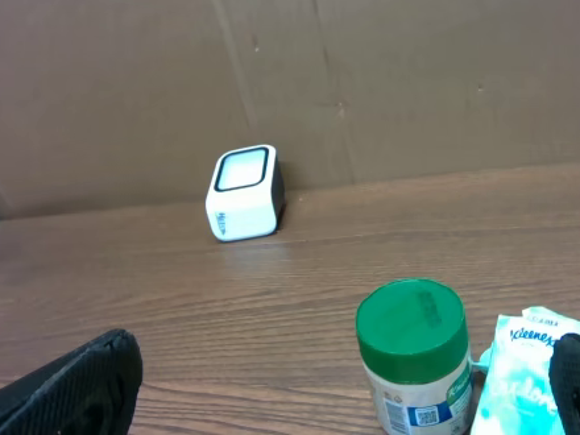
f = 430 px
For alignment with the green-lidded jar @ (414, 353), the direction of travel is right.
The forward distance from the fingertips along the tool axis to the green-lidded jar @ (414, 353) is 9.8 cm.
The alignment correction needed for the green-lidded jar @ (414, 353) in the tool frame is 3.4 cm to the right and 9.7 cm down.
